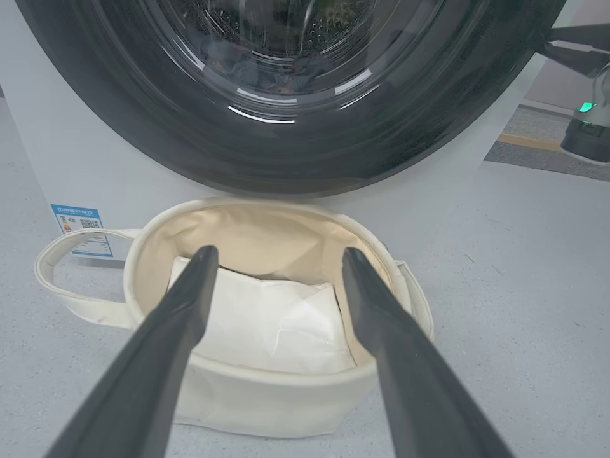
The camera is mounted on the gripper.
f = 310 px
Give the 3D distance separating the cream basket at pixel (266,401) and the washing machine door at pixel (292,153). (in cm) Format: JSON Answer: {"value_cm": 26.2}
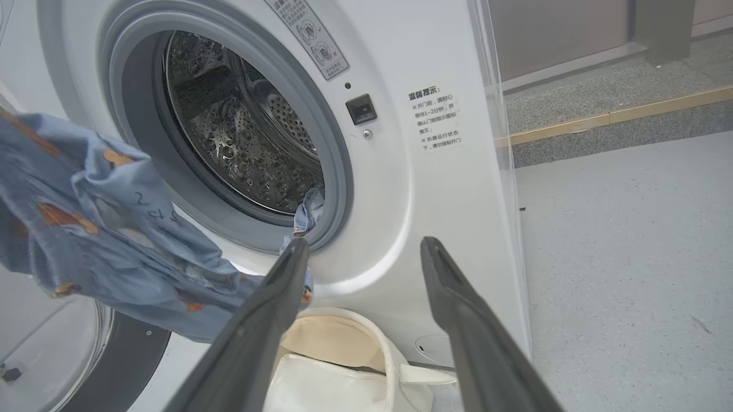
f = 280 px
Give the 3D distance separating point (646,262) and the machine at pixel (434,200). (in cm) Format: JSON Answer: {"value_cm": 52.7}
